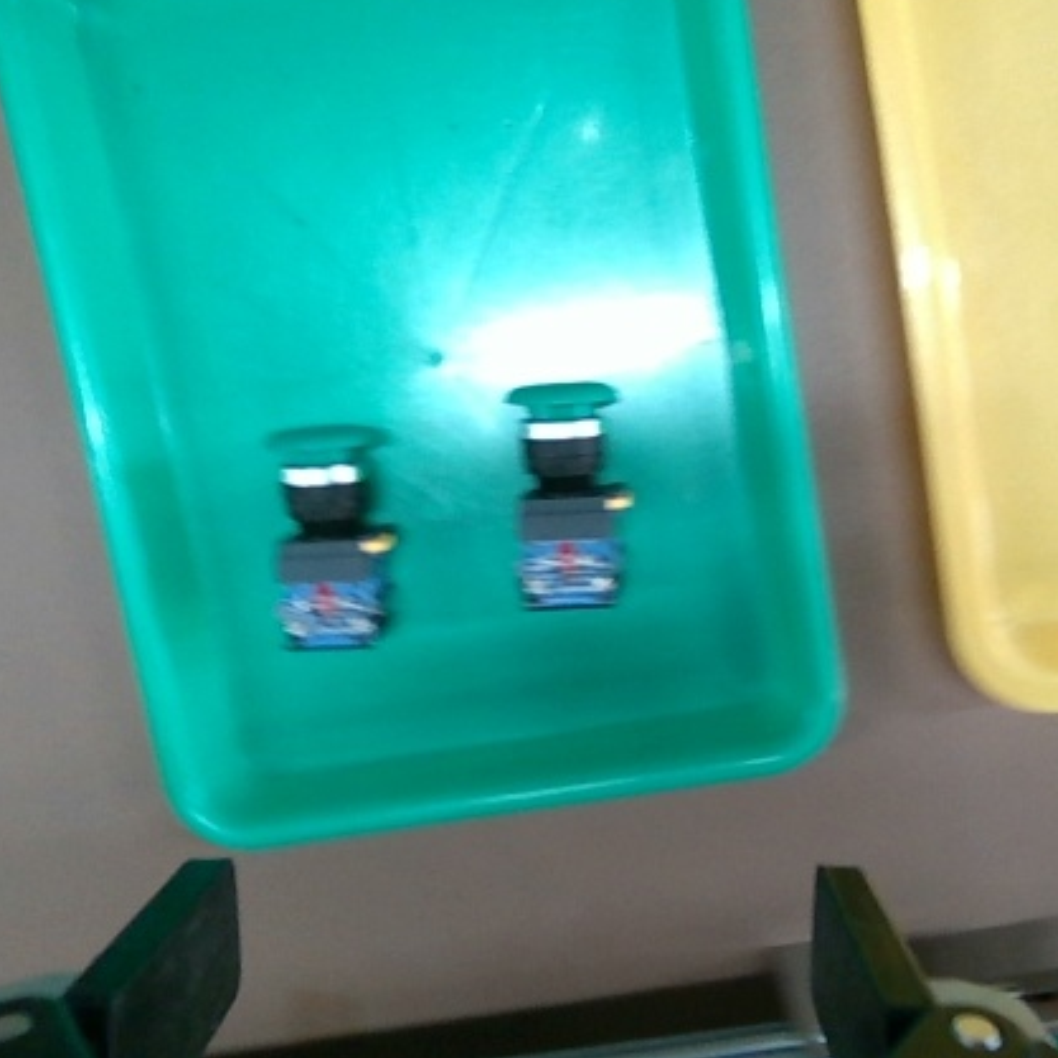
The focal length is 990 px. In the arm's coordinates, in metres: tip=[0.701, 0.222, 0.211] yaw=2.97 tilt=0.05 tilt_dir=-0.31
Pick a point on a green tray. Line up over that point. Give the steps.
Green tray: at (359, 173)
Spot straight below the gripper: (593, 630)
Offset right in the image: about -0.083 m
Offset up in the image: about 0.168 m
Image right, in the arm's axes = (cos(yaw), sin(yaw)) = (cos(2.97), sin(2.97)) = (-0.985, 0.171)
Image up, in the arm's axes = (-sin(yaw), cos(yaw)) = (-0.171, -0.985)
Move = offset right * image right + offset up * image up = -0.083 * (-0.985, 0.171) + 0.168 * (-0.171, -0.985) = (0.053, -0.180) m
Target = tip + move = (0.701, 0.222) + (0.053, -0.180) = (0.754, 0.042) m
Length of the move = sqrt(0.053^2 + (-0.180)^2) = 0.188 m
Lined up already (within 0.02 m)? 0.188 >= 0.02, so no
